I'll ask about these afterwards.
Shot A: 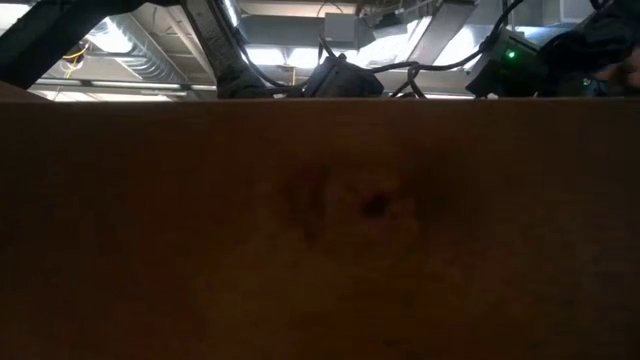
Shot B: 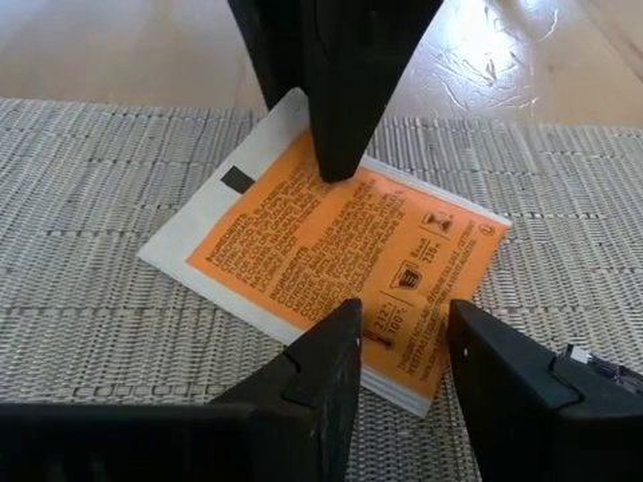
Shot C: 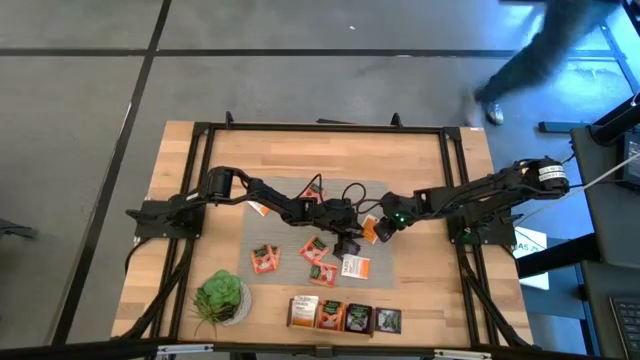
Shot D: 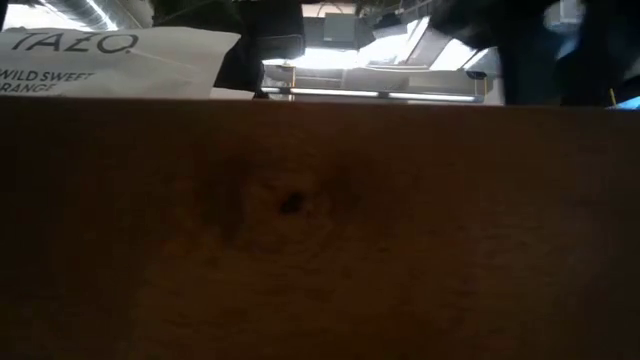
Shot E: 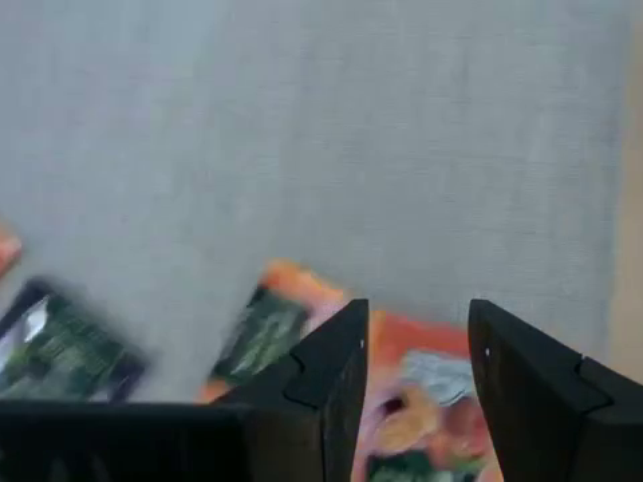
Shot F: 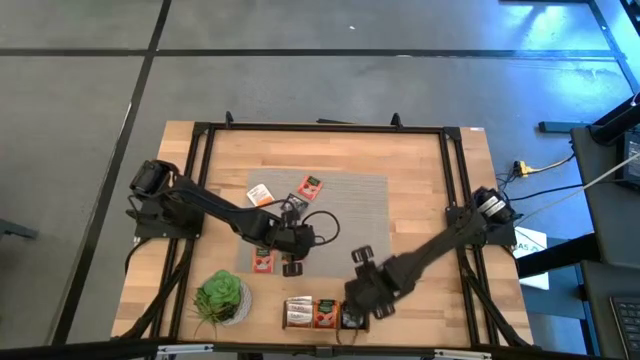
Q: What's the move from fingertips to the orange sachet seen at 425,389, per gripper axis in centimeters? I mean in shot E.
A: 1.4 centimetres right / 6.7 centimetres down / 5.9 centimetres forward
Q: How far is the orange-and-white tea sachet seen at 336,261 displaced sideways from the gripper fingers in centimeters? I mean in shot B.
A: 2.0 centimetres left
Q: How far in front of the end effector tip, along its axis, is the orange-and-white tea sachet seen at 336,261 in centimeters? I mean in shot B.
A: 2.4 centimetres
